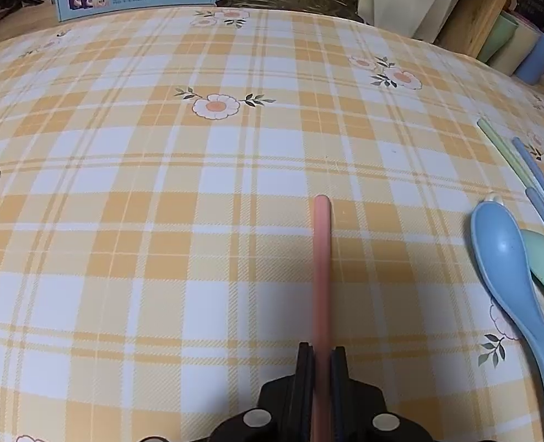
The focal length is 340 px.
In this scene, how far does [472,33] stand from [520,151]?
231mm

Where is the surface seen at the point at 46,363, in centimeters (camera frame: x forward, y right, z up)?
(10.9, -9.7, -5.4)

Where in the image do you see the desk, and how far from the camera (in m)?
(129,233), 0.150 m

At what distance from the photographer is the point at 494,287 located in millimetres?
142

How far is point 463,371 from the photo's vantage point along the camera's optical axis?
12.3cm

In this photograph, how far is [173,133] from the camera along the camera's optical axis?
0.194 metres

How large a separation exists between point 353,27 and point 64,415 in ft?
1.394

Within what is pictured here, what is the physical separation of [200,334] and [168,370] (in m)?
0.019

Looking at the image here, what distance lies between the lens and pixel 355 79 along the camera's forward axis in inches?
10.21

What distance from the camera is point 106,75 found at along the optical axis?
9.26 inches

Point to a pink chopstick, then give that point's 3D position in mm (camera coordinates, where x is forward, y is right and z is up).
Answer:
(322,266), at (149, 22, -20)

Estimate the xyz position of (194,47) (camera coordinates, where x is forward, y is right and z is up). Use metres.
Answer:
(0.268, -0.072, 0.154)

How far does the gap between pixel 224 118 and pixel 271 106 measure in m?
0.035

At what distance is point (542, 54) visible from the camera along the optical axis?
0.392 m

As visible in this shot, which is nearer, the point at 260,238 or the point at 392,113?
the point at 260,238

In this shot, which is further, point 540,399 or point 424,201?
point 424,201

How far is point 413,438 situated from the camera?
0.204 feet

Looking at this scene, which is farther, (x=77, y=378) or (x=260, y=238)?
(x=260, y=238)

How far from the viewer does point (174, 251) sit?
14.7cm
